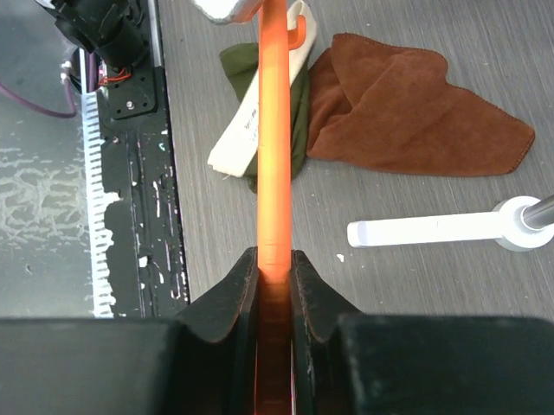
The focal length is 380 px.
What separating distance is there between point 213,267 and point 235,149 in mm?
149

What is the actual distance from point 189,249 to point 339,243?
189mm

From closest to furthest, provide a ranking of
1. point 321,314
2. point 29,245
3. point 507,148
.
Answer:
point 321,314
point 507,148
point 29,245

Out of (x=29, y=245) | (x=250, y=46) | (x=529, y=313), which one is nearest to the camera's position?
(x=529, y=313)

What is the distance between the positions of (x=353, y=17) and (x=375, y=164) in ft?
0.696

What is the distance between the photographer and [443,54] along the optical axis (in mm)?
466

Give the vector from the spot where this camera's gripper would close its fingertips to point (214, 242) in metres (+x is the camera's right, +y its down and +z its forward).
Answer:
(-0.078, 0.024, 0.324)

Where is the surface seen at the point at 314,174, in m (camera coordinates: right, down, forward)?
(0.047, -0.041, 0.467)

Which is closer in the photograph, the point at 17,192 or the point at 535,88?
the point at 535,88

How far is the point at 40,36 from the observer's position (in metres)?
0.587

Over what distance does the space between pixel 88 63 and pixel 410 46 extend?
0.461 metres

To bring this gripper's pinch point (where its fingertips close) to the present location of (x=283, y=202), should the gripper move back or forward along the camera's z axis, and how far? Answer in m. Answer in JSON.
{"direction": "back", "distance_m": 0.030}

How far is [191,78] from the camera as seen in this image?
526 millimetres

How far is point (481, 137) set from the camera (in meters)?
0.431

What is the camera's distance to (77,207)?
0.514 m

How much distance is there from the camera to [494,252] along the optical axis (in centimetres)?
41.1

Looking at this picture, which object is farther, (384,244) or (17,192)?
(17,192)

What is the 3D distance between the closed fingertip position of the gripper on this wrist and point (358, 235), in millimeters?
286

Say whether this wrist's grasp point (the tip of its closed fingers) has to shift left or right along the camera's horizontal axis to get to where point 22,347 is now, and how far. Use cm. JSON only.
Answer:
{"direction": "left", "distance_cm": 2.1}

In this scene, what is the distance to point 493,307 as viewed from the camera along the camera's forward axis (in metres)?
0.400

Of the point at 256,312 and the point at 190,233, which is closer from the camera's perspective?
the point at 256,312

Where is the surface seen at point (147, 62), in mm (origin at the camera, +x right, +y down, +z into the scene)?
(-184, -206, 535)

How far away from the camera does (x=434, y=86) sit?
1.396ft

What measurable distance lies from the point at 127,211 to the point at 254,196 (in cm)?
17.3

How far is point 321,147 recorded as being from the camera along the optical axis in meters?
0.434

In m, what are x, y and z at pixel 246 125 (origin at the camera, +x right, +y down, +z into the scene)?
(-0.036, -0.096, 0.441)

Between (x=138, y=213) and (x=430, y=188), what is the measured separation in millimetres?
370
